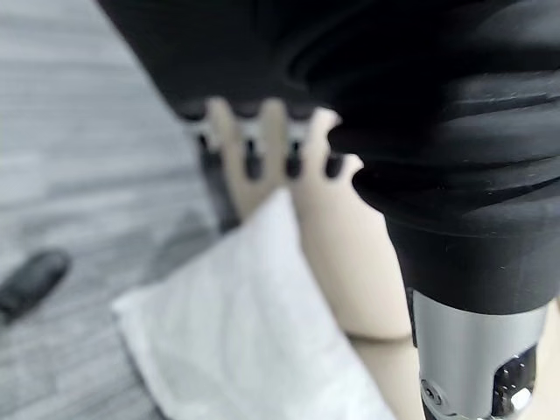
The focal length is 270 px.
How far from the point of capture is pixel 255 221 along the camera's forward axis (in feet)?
1.147

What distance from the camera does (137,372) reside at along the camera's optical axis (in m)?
0.506

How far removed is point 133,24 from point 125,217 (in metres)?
0.586

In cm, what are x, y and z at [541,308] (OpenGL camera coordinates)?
(7.1, -2.3, -7.6)

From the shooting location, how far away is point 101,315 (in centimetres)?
50.6

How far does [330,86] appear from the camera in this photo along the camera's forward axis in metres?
0.068

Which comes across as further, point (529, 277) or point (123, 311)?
point (123, 311)

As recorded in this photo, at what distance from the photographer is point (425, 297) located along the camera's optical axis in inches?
3.46

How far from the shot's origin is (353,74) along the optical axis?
62mm

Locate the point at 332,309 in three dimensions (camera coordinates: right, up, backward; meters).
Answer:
(0.065, -0.117, -0.382)

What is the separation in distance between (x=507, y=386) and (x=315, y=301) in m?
0.252

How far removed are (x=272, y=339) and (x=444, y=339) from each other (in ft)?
0.874

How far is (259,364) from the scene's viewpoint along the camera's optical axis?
329 mm

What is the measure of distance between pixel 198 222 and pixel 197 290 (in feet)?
0.921

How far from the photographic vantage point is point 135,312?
46.5 centimetres

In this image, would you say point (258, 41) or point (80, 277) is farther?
point (80, 277)

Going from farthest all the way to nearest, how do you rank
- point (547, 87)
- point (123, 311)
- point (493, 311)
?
point (123, 311)
point (493, 311)
point (547, 87)

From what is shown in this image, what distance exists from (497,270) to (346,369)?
0.305 metres

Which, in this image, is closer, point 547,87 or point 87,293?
point 547,87

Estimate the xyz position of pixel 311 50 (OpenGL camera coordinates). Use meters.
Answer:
(0.006, 0.042, -0.066)

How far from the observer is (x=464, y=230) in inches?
2.39

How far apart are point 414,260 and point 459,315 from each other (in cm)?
2.1

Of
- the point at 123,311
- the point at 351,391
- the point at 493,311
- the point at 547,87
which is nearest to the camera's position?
the point at 547,87
